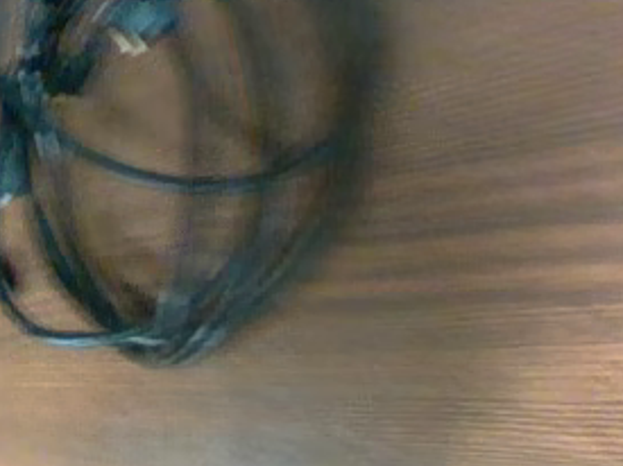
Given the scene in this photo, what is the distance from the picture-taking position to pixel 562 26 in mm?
194

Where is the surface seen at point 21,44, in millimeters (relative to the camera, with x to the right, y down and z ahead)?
(-142, -93, 349)

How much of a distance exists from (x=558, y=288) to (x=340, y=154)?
76 mm

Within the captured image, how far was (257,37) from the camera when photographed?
0.841 feet

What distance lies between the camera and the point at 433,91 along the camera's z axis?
0.701 feet

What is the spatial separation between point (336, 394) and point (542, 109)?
0.322ft

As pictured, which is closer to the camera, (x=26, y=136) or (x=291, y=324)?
(x=291, y=324)

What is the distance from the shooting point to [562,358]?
0.185 m

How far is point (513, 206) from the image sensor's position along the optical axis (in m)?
0.197

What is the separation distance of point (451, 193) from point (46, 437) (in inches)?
8.20

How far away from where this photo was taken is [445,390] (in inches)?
7.95

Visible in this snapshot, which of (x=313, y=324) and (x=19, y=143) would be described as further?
(x=19, y=143)

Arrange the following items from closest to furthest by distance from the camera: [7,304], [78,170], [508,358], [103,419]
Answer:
[508,358] → [103,419] → [78,170] → [7,304]

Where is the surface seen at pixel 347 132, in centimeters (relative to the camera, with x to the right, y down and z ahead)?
(1.0, -3.1, 23.0)

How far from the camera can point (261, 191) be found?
24.8cm

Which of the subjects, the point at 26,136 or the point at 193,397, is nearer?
the point at 193,397

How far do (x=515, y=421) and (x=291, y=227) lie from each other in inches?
3.55

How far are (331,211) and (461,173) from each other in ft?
0.140

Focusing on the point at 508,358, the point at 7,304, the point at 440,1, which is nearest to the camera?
the point at 508,358

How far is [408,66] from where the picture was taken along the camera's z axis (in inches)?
8.63

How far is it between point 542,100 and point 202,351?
0.137m

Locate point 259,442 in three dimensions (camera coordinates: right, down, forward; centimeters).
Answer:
(-1.7, 6.8, 23.7)

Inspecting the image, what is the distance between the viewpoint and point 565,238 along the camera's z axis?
0.617 ft
